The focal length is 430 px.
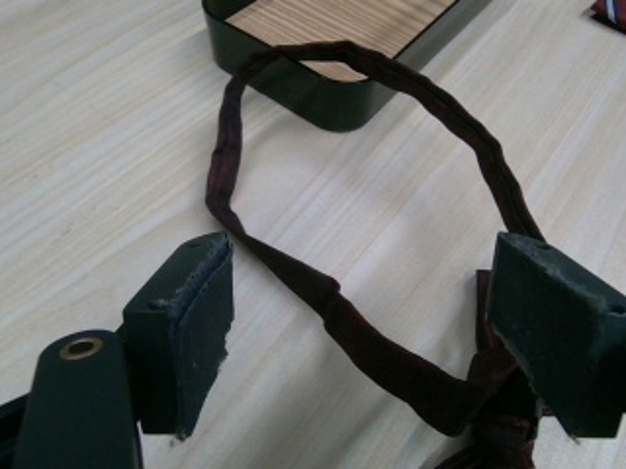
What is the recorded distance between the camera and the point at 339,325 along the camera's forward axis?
148 mm

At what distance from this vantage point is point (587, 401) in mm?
68

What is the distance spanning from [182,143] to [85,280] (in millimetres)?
74

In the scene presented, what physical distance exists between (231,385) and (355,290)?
0.186 feet

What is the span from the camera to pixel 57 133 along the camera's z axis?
0.196 meters

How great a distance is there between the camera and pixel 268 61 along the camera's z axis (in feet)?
0.628

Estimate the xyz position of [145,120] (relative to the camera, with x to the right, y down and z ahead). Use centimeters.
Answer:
(-7.9, -5.4, 20.3)

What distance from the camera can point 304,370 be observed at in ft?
0.487

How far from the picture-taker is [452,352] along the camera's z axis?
0.507 ft

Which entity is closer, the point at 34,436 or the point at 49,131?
the point at 34,436

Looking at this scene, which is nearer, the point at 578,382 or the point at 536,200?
the point at 578,382

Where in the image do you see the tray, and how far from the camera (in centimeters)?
(321, 96), 19.0 centimeters

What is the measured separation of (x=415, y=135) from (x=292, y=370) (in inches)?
5.01

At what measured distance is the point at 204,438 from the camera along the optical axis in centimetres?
13.6

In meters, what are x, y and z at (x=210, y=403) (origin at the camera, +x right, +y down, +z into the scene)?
(-0.034, 0.056, 0.142)

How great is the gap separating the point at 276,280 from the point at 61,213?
0.093 metres

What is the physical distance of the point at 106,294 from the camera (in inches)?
6.26

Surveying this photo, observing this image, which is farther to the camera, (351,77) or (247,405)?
(351,77)
